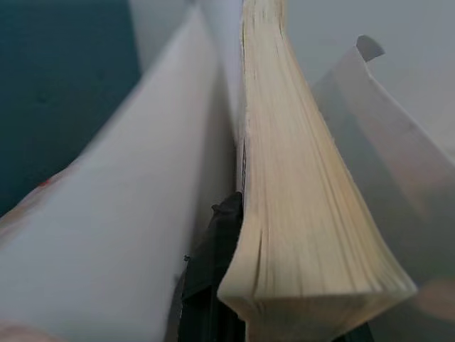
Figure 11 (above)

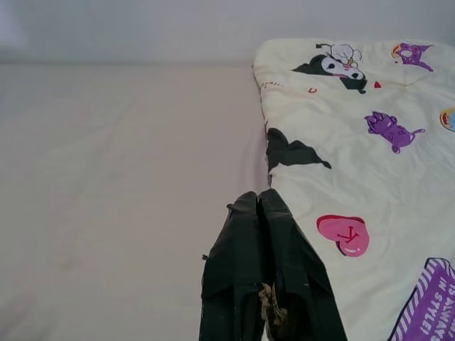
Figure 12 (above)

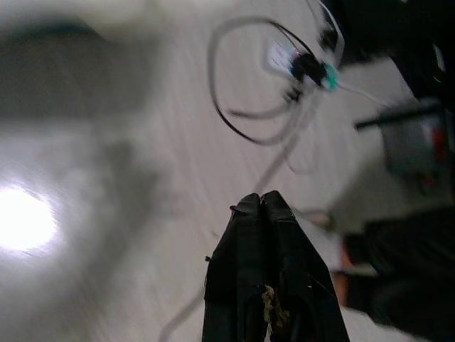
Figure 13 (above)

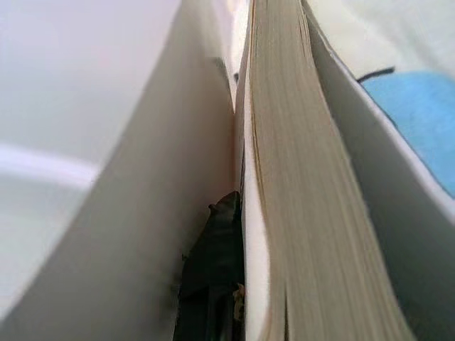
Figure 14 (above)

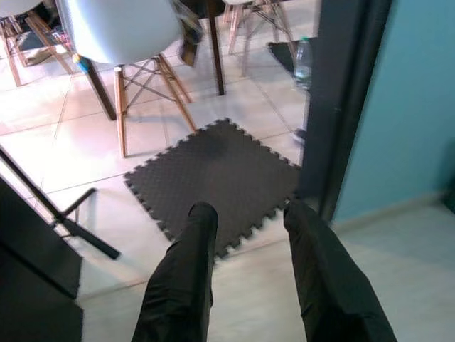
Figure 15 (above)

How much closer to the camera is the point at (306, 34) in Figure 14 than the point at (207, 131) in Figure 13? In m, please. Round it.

0.45

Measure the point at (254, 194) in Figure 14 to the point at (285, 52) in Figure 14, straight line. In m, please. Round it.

0.05

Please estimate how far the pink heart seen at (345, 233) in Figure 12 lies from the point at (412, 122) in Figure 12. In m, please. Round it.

0.36

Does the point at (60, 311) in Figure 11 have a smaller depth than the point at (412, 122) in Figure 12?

Yes.

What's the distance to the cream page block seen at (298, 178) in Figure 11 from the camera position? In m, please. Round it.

0.07

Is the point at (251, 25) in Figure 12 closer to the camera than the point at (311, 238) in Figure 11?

No.

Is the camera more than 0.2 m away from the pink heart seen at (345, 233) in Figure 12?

Yes.

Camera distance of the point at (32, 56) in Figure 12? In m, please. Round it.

0.98

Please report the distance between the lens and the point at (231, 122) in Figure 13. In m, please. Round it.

0.57

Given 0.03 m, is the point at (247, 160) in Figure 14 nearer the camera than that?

No.

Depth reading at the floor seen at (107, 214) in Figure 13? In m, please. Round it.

0.42

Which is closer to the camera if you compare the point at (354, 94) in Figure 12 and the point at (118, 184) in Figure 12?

point at (118, 184) in Figure 12

